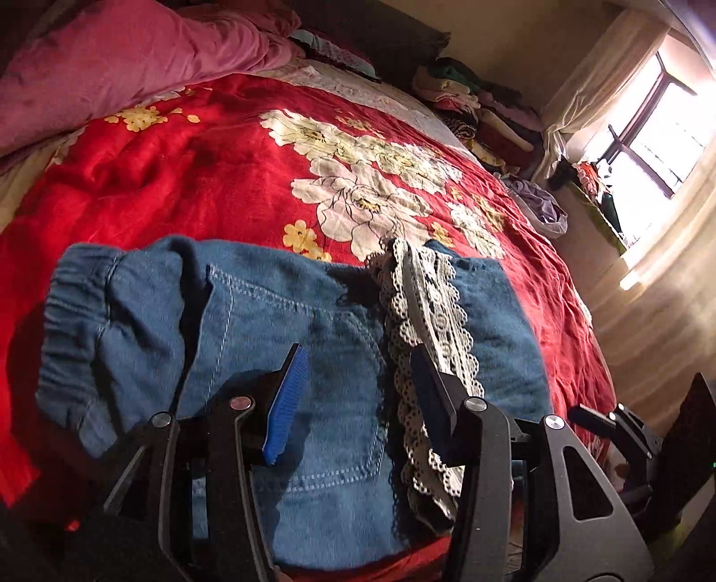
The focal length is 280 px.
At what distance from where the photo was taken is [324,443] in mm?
115

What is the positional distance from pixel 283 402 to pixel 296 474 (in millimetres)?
46

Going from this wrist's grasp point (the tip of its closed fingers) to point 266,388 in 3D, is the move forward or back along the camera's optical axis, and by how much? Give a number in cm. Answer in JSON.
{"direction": "back", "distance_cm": 4.7}

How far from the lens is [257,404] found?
0.249 feet

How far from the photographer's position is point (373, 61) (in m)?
1.43

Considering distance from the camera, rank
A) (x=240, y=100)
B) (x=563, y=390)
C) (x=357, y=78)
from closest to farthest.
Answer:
(x=563, y=390), (x=240, y=100), (x=357, y=78)

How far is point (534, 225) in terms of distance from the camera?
1304 millimetres

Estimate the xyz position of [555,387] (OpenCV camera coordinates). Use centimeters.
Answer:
(22.6, 11.6, 24.0)

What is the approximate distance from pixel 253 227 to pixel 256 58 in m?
0.71

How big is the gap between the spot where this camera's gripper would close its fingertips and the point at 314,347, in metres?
0.03

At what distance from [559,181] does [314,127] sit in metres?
2.00

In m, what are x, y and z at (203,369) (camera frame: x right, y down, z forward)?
(-0.062, 0.033, 0.094)

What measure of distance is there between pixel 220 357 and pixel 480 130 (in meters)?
1.88

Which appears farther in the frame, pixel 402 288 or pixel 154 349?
pixel 402 288

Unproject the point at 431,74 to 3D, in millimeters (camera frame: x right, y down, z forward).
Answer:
(497, -1417, 1406)

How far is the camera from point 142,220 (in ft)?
0.49

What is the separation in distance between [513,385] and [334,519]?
169 mm

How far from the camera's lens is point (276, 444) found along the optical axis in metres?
0.07

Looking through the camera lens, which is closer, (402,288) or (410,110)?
(402,288)

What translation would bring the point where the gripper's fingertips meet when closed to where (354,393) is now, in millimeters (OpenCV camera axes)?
(-1, 22, 8)

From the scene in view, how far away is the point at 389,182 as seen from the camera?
318mm

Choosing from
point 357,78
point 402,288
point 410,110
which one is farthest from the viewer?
point 357,78

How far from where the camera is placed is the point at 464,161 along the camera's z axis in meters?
0.65

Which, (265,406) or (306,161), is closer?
(265,406)

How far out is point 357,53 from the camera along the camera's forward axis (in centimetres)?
120.0

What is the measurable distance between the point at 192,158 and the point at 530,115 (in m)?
2.17

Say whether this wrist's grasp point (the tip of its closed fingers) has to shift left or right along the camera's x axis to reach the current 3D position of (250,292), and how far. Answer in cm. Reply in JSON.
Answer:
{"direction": "left", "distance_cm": 5.4}
